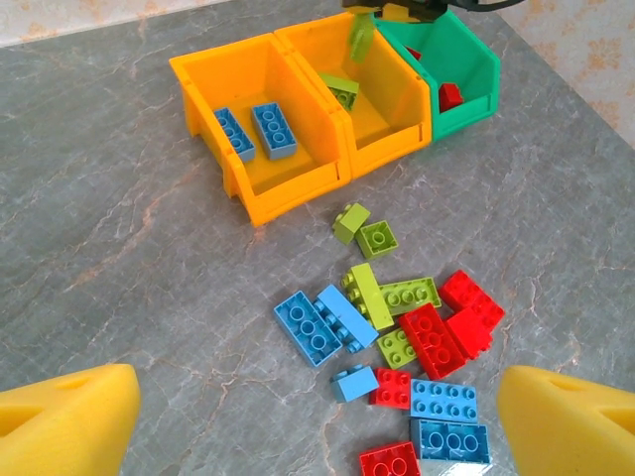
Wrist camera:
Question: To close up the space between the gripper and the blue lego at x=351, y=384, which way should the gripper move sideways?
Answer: right

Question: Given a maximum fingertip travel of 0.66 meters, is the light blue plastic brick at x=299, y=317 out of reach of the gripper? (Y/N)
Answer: N

